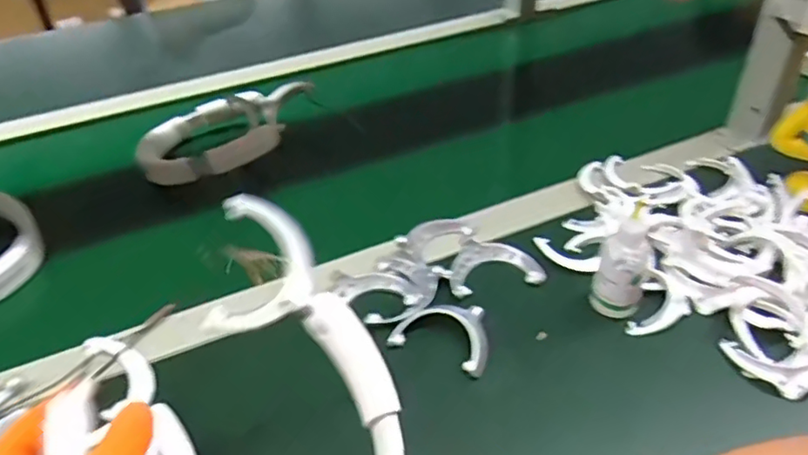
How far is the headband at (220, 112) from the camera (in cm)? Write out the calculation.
Edges: (134, 154), (313, 86)
Physical size ≈ 21.4 cm
Size in the image = √((313 − 134)² + (154 − 86)²) = 191 px
Focal length ≈ 600 px
Distance = focal length × physical size ÷ size in the image = 600 × 21.4 ÷ 191 = 67.2 cm
